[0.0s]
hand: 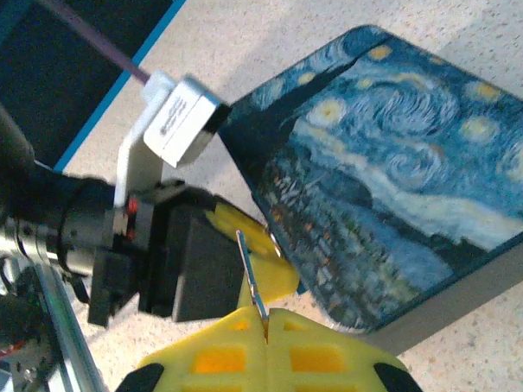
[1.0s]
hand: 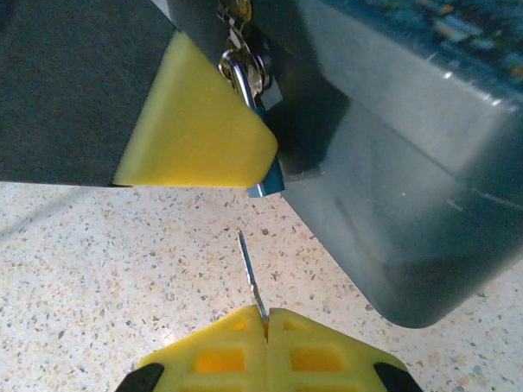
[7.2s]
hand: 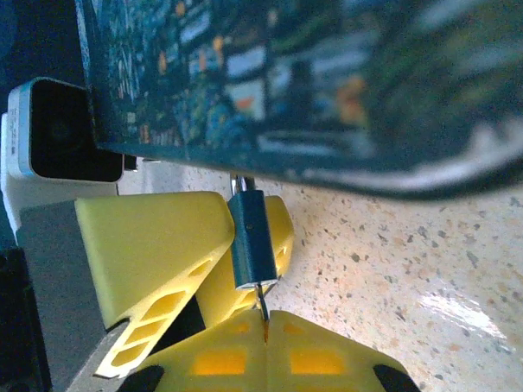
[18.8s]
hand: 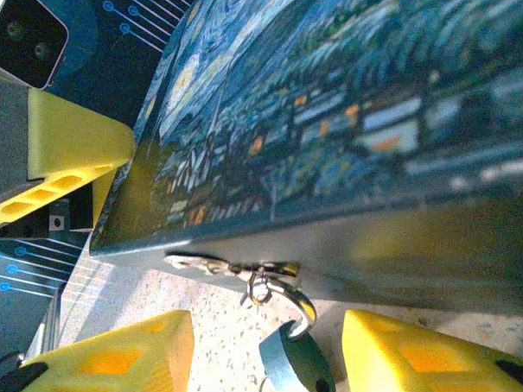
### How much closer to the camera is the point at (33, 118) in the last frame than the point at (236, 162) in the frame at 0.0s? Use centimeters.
8.3 cm

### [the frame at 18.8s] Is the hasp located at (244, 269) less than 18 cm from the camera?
yes

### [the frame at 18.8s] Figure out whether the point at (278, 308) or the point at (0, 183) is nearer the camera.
the point at (0, 183)

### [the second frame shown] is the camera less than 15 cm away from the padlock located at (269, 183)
yes

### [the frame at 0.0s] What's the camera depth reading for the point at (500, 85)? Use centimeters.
about 23.8 cm

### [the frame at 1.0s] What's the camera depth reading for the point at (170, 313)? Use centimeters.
about 17.8 cm

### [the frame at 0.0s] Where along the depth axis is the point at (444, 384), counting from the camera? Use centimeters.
about 18.1 cm

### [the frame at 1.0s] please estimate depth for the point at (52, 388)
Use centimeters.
about 18.5 cm

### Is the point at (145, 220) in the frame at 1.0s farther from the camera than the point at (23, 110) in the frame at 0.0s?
no

